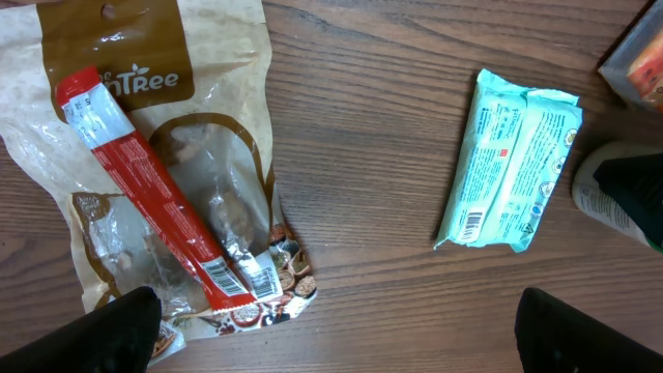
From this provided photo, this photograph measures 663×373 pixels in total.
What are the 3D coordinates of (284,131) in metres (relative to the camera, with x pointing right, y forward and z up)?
(-0.031, 0.219, 0.037)

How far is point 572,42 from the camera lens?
230 millimetres

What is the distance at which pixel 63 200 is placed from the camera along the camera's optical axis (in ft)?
0.67

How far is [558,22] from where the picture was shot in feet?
0.73

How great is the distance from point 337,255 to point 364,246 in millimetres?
22

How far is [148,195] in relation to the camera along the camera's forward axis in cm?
17.9

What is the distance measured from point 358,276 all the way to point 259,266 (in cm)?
9.0

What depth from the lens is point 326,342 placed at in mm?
294

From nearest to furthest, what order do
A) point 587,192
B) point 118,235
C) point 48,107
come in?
point 48,107
point 118,235
point 587,192

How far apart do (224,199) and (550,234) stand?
0.897ft

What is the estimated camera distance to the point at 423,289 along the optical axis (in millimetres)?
290

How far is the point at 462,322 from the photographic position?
0.31 meters

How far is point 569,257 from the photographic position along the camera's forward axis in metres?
0.31

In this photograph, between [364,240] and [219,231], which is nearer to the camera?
[219,231]

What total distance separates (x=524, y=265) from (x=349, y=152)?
198mm

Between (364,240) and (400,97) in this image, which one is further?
(364,240)

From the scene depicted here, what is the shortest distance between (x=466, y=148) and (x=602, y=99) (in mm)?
119

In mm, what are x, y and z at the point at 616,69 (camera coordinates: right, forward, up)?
(193, 226, 80)

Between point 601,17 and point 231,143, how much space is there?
26.0 centimetres

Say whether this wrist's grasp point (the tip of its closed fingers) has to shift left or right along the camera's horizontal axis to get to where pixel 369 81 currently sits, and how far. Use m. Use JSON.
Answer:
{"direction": "right", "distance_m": 0.025}

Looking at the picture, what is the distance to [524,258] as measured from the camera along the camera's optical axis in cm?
29.7

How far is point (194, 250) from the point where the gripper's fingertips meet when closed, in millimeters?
128

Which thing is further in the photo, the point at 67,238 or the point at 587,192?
the point at 587,192

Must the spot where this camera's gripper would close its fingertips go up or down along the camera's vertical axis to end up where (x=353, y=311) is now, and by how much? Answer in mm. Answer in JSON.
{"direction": "down", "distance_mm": 72}

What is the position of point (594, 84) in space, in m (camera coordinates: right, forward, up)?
(0.193, 0.245, 0.076)

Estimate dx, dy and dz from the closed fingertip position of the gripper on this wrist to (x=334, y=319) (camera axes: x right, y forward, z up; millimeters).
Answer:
(2, 190, -79)

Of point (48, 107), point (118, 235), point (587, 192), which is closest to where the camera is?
point (48, 107)
